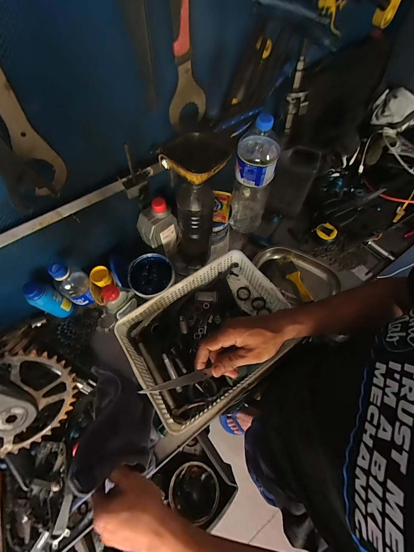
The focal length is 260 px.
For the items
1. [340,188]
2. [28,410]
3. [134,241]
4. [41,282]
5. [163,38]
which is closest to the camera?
[28,410]

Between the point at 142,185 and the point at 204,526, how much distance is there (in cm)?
65.8

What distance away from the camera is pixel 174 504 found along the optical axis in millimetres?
524

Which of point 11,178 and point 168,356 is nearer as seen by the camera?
point 11,178

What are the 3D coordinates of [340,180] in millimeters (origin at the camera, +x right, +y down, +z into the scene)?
(366, -261, 707)

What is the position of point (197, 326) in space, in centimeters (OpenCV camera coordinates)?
(-2.2, 11.8, 59.8)

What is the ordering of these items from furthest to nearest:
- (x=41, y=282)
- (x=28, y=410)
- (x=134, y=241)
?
(x=134, y=241) → (x=41, y=282) → (x=28, y=410)

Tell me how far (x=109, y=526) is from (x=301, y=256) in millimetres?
614

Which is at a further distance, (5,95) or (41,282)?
(41,282)

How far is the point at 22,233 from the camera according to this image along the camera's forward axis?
0.419 m

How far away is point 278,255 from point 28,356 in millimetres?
564

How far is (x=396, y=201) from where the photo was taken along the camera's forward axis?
2.165ft

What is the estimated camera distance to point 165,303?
0.587 meters

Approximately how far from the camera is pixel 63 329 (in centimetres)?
58.3

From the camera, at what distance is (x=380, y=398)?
0.235 m

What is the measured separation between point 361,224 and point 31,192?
718mm

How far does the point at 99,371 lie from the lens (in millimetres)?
514

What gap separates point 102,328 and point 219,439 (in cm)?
93.3

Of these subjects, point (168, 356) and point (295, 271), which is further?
point (295, 271)

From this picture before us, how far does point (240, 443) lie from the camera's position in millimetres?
1194

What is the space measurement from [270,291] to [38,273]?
0.479 metres

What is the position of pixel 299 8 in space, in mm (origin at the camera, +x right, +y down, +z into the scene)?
(118, -340, 326)

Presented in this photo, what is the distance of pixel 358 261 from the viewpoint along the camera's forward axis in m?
0.669
